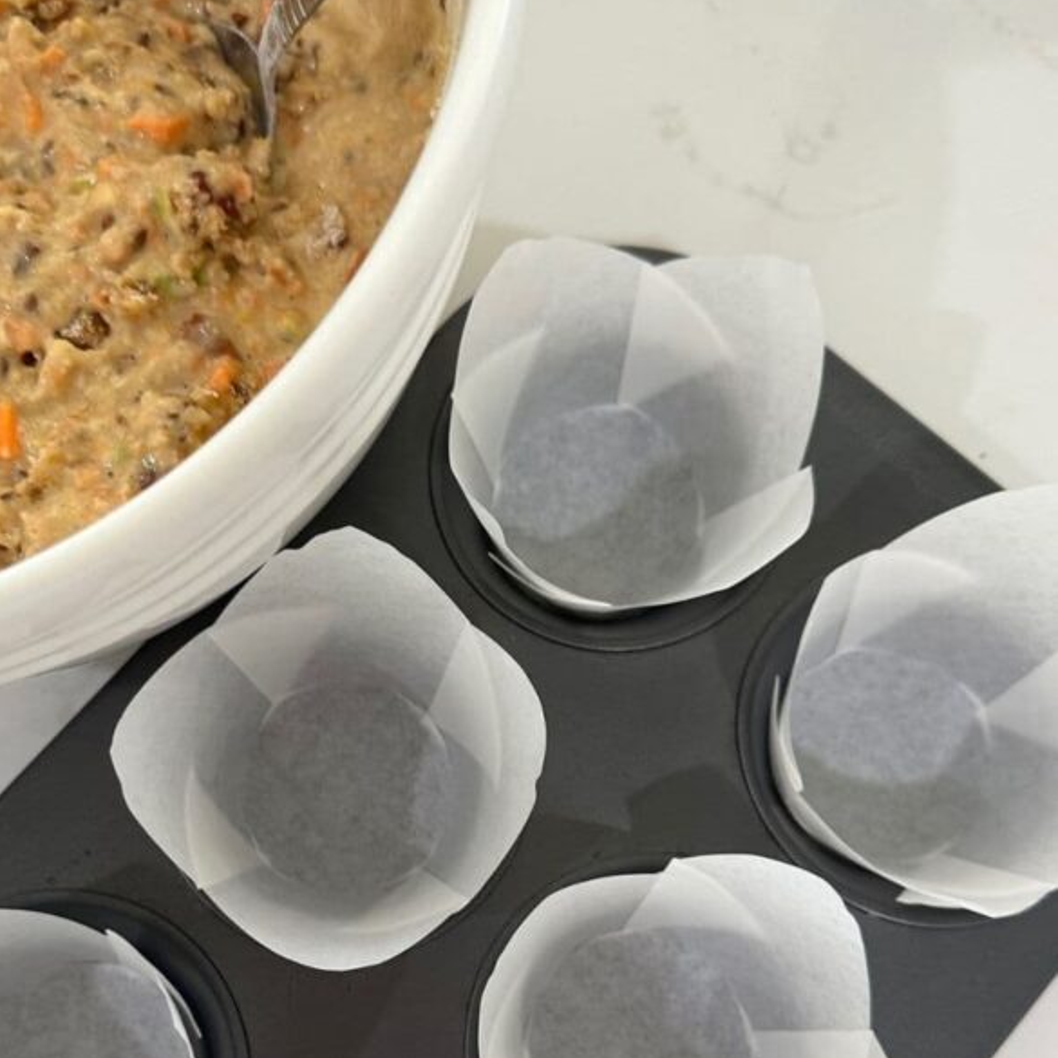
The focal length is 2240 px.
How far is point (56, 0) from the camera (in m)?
0.386
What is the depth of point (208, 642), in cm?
45.3
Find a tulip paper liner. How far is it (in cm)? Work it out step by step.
Location: (335, 755)
Edge pixels: (250, 932), (424, 572)
Span in pixels = sqrt((424 - 250)^2 + (932 - 572)^2) = 400 px
Physical span: about 8.2 cm
Depth = focal length * physical span / span in pixels = 2240 * 8.2 / 400 = 45.9 cm
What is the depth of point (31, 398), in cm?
37.3
